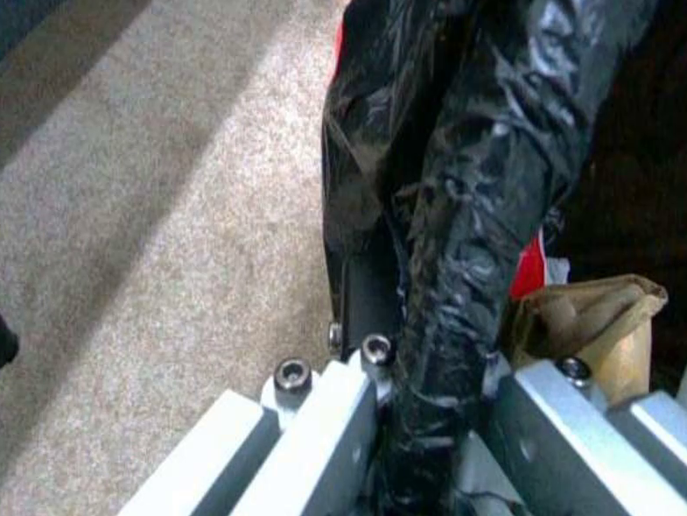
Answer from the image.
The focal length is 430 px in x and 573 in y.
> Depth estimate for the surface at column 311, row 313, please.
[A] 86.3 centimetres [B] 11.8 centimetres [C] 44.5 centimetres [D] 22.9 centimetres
[C] 44.5 centimetres
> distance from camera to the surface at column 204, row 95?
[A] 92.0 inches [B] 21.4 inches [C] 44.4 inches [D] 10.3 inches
[B] 21.4 inches
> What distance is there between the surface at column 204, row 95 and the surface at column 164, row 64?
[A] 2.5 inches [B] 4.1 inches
[A] 2.5 inches
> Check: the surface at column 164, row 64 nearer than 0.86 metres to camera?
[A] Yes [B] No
[A] Yes
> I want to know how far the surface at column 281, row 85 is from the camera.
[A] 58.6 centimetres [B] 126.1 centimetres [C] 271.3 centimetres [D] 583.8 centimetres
[A] 58.6 centimetres
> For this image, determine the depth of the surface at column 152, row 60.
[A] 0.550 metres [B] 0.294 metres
[A] 0.550 metres
